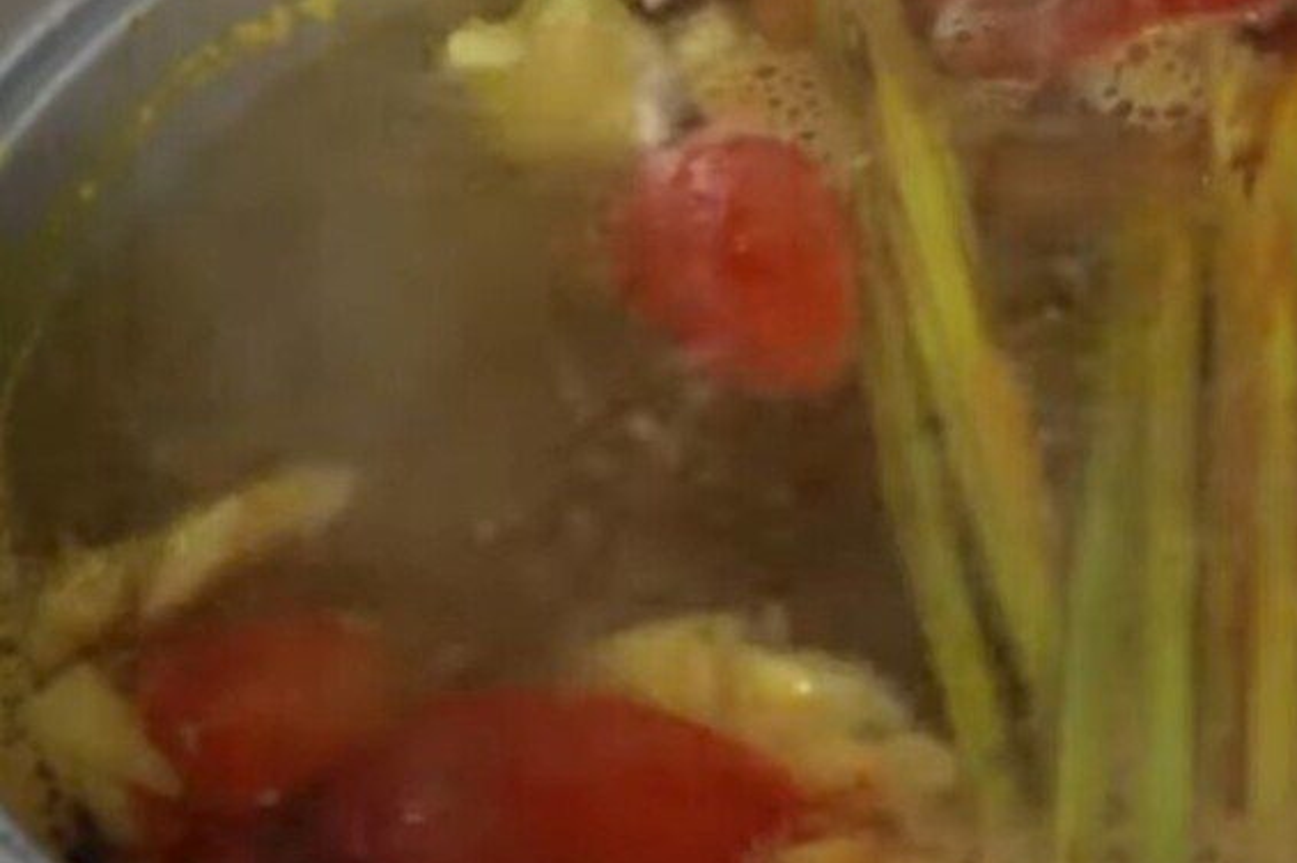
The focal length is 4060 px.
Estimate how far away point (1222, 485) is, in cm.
57.9
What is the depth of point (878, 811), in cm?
53.8
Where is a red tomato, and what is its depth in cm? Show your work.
Position in the image: (554, 813)
Endpoints: (329, 813), (797, 809)
Size in pixels = sqrt((797 - 329)^2 + (813 - 809)^2) = 468 px
Actual size: about 6.2 cm
Depth = focal length * actual size / size in pixels = 4060 * 6.2 / 468 = 53.8 cm
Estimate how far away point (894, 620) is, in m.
0.561
